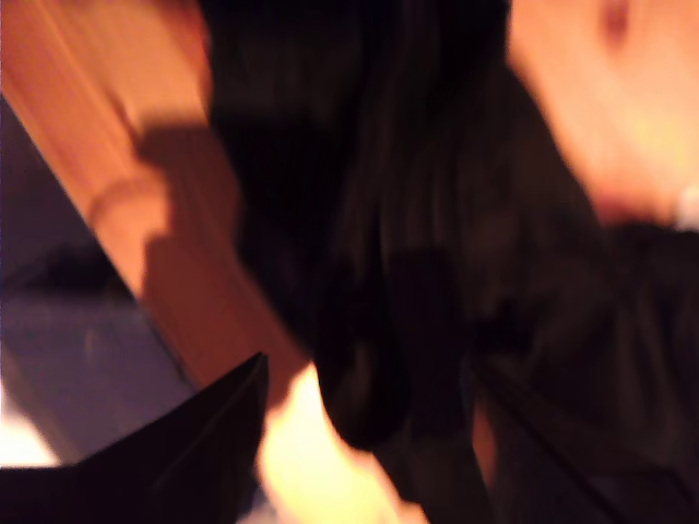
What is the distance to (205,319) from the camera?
26.2cm

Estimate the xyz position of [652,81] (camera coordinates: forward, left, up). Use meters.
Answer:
(0.278, -0.165, 0.101)

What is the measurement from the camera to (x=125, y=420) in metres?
0.262

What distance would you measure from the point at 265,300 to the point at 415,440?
4.33 inches

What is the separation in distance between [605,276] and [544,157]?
0.073 meters

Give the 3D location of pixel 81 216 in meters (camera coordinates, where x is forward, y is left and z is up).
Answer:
(0.263, 0.145, 0.024)

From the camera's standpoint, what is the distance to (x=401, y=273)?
0.268 m

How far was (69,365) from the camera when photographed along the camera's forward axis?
10.32 inches

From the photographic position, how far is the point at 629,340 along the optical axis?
0.271 m

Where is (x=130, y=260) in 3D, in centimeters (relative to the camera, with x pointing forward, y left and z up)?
(26.1, 11.8, 0.1)

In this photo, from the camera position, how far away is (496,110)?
27.2 cm

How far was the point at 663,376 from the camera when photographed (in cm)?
27.1

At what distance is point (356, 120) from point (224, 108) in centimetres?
7.1

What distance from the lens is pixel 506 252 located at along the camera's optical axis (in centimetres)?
27.1

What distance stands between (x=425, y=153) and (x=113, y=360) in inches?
7.88

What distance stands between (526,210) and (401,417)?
13.2 cm

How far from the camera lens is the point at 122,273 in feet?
0.854

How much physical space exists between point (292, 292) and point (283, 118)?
3.68 inches
